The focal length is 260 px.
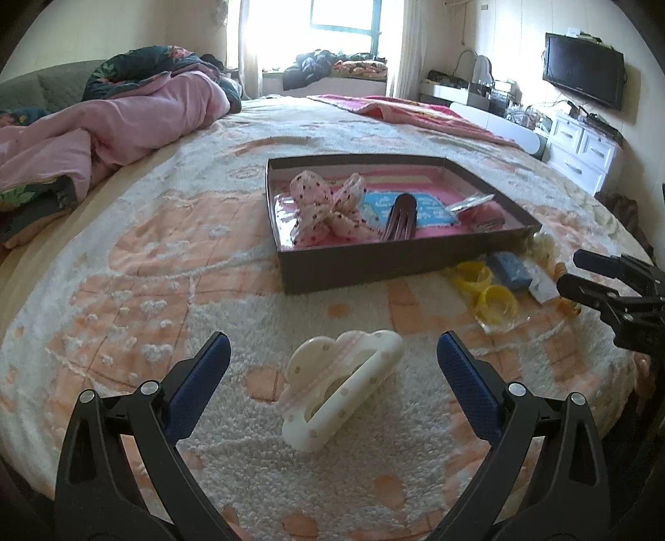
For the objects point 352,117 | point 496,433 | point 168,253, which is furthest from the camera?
point 352,117

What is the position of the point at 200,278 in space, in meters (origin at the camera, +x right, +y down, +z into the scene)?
(-0.109, 0.011, 0.194)

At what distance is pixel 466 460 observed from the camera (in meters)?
0.10

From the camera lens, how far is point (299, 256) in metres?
0.17

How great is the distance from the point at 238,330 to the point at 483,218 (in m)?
0.28

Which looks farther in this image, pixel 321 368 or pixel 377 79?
pixel 377 79

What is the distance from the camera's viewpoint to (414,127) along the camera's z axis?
2.362 ft

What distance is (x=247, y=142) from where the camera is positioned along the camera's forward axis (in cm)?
51.4

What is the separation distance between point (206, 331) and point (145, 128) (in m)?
0.63

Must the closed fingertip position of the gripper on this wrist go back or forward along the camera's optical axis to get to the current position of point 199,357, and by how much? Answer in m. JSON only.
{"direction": "back", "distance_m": 0.048}

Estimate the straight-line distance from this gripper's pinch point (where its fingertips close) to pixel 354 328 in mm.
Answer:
39

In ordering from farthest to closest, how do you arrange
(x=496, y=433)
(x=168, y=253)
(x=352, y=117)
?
(x=352, y=117), (x=168, y=253), (x=496, y=433)

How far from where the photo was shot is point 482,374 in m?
0.07

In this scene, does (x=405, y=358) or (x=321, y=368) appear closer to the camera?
(x=321, y=368)

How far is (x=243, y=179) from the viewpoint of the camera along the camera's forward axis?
370 millimetres

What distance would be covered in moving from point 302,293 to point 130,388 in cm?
14.7

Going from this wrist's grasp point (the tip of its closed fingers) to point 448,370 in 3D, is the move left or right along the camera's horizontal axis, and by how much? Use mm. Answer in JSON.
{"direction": "right", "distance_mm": 50}

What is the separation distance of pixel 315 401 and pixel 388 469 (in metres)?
0.06

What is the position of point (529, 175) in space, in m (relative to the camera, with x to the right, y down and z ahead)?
(0.556, -0.253, 0.529)

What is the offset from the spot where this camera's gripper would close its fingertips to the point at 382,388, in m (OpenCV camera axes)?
(0.029, 0.036, 0.002)

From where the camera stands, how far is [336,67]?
219.3 centimetres

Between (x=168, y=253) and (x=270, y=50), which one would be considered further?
(x=270, y=50)

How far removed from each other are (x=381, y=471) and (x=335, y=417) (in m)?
0.04

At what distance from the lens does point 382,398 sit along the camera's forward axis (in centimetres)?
12.8

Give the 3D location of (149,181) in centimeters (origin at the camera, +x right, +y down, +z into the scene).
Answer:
(-33.5, -15.4, 36.6)

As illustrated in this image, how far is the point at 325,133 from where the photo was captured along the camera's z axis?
0.58 meters

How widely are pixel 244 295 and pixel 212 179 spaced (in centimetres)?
27.8
